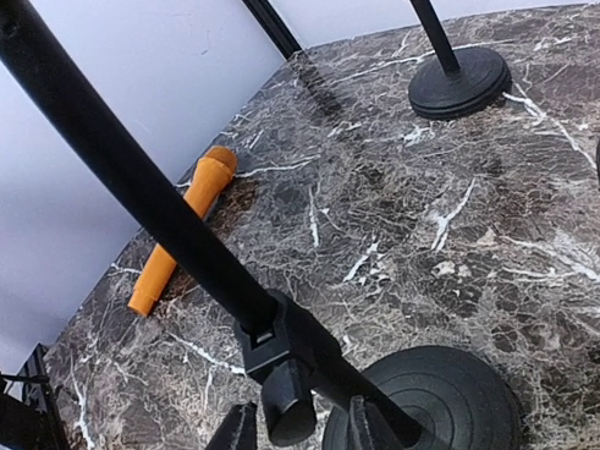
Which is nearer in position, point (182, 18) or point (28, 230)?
point (28, 230)

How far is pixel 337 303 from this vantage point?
1.005 ft

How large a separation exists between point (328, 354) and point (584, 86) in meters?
0.33

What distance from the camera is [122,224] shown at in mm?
650

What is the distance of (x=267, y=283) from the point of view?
0.37 m

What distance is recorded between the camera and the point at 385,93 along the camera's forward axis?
464mm

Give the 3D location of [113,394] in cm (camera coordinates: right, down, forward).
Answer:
(-19.6, 17.9, 38.6)

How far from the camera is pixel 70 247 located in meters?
0.60

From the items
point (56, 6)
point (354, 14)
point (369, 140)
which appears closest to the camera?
point (369, 140)

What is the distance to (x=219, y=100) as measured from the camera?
0.73 m

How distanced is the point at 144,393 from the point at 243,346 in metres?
0.31

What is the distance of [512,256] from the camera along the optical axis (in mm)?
244

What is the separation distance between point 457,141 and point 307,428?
30.9cm

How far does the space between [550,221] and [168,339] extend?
35.3cm

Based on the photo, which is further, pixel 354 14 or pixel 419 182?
pixel 354 14

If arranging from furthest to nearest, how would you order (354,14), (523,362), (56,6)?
(354,14) → (56,6) → (523,362)

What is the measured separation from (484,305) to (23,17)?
0.26 m

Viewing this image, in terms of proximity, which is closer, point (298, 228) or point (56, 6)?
point (298, 228)

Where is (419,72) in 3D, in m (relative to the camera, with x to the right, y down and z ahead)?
(0.130, -0.164, 0.421)

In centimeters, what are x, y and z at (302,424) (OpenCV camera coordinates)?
(0.1, 4.8, 9.4)

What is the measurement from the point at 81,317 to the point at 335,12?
0.64m

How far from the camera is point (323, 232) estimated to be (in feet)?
1.21

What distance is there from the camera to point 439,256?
28.1 cm
